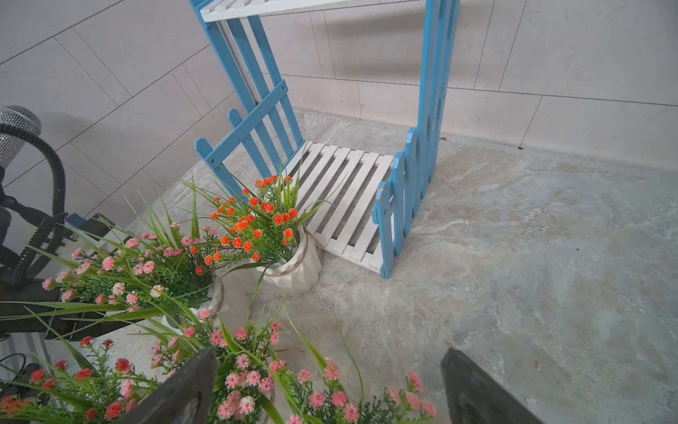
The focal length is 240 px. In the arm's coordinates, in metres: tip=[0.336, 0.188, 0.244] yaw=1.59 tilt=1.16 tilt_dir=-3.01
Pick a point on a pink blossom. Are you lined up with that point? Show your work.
Pink blossom: at (337, 396)
Going straight down, the gripper lands at: (378, 405)
Error right in the picture ≈ -0.016 m
Error up in the picture ≈ -0.004 m
Picture right, in the arm's axes = (cos(yaw), sin(yaw)) = (cos(1.59), sin(1.59)) = (-0.019, 1.000)
Picture up, in the arm's axes = (-sin(yaw), cos(yaw)) = (-1.000, -0.019)
Move = error right × picture right + error up × picture up = -0.016 × (-0.019, 1.000) + (-0.004) × (-1.000, -0.019) = (0.004, -0.016) m
New position = tip + move = (0.336, 0.188) + (0.004, -0.016) = (0.340, 0.172) m
Length of the move = √(0.004² + (-0.016)²) = 0.016 m
Lined up (within 0.02 m)? 0.016 < 0.02, so yes
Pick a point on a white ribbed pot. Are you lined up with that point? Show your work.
White ribbed pot: at (297, 272)
Going straight down, the gripper lands at: (378, 405)
Error right in the picture ≈ -0.088 m
Error up in the picture ≈ 0.136 m
Picture right, in the arm's axes = (cos(yaw), sin(yaw)) = (cos(1.59), sin(1.59)) = (-0.019, 1.000)
Picture up, in the arm's axes = (-sin(yaw), cos(yaw)) = (-1.000, -0.019)
Move = error right × picture right + error up × picture up = -0.088 × (-0.019, 1.000) + 0.136 × (-1.000, -0.019) = (-0.134, -0.091) m
New position = tip + move = (0.336, 0.188) + (-0.134, -0.091) = (0.202, 0.097) m
Length of the move = √((-0.134)² + (-0.091)²) = 0.162 m
Lined up (within 0.02 m)? 0.162 ≥ 0.02, so no
